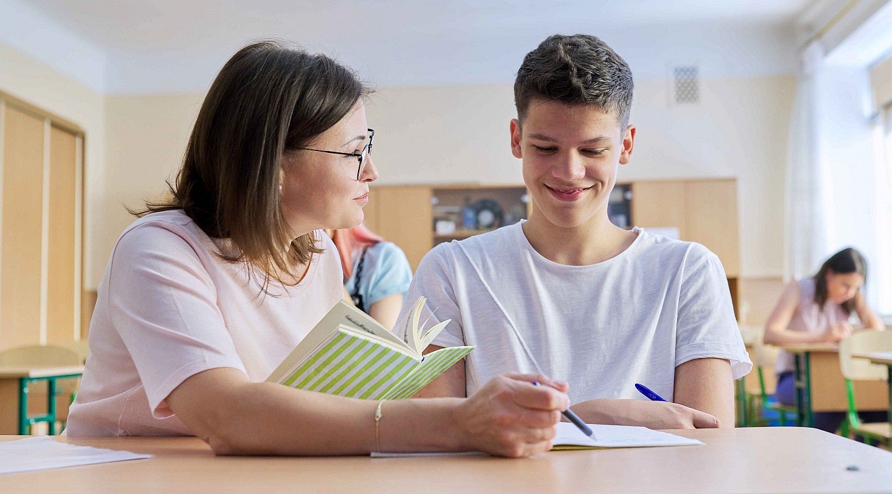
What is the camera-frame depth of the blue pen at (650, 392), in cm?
130.6
